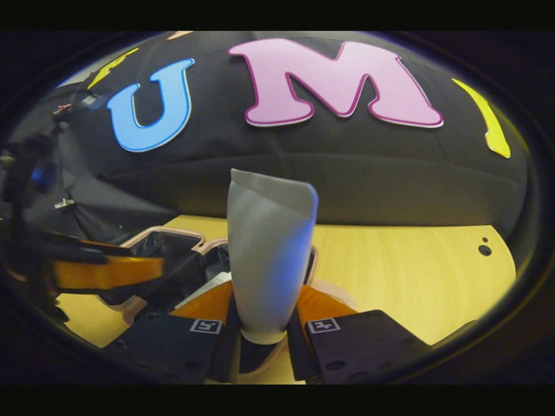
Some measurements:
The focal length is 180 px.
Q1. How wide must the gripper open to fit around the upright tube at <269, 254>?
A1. Probably around 35 mm.

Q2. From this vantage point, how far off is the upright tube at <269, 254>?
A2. Roughly 69 mm.

